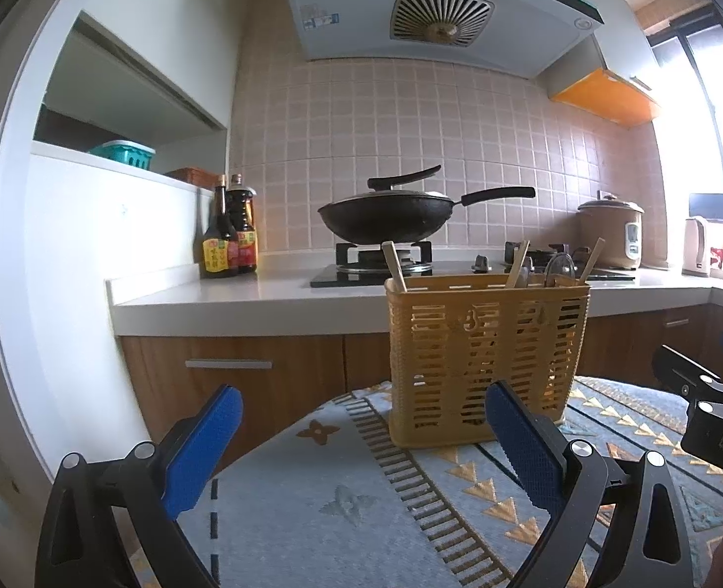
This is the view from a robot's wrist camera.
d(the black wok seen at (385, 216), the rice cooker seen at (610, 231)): 81.3 cm
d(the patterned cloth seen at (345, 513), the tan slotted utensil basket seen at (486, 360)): 16.0 cm
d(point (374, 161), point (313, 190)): 21.5 cm
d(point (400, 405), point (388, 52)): 110.8 cm
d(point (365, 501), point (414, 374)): 10.8 cm
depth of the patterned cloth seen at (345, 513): 17.6 cm
